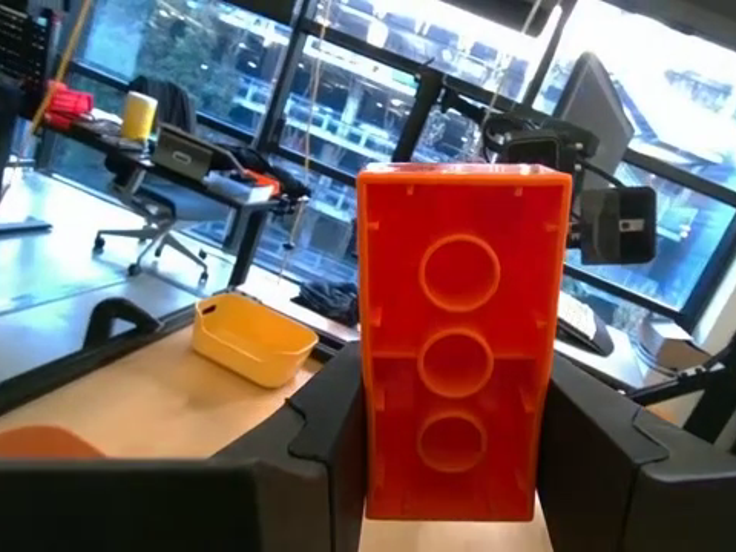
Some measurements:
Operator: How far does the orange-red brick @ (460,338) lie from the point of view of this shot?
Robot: 0.3 ft
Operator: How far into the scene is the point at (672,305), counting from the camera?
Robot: 10.6 ft
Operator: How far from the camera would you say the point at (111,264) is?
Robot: 9.8 ft
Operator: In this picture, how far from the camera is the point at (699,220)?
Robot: 10.2 ft
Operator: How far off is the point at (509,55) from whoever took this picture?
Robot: 10.4 ft
